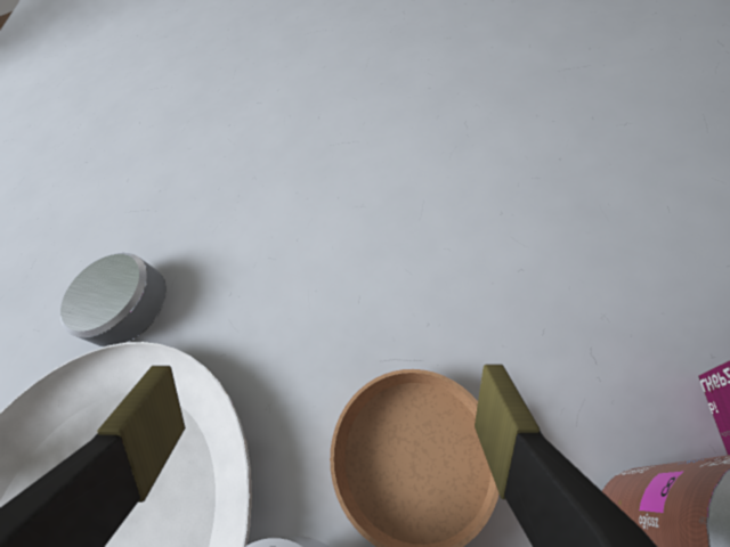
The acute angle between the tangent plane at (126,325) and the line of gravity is 1 degree.
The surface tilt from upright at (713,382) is 0 degrees.
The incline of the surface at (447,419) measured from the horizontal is 0 degrees.
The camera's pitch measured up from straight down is 32 degrees.
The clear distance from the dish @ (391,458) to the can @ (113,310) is 0.206 m.
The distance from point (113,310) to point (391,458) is 0.259 m.
